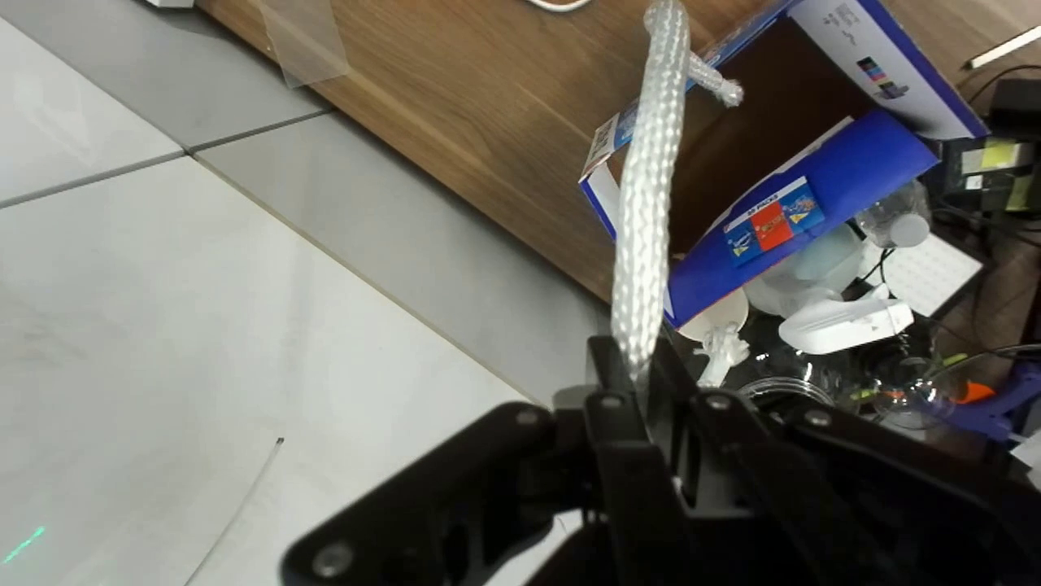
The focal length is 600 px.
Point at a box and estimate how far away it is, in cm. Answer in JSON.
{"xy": [797, 157], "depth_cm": 52.0}
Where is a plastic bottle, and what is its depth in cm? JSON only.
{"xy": [895, 222], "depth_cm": 49.9}
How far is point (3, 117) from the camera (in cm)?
46.8
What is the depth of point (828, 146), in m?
0.50
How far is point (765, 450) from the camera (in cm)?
10.3
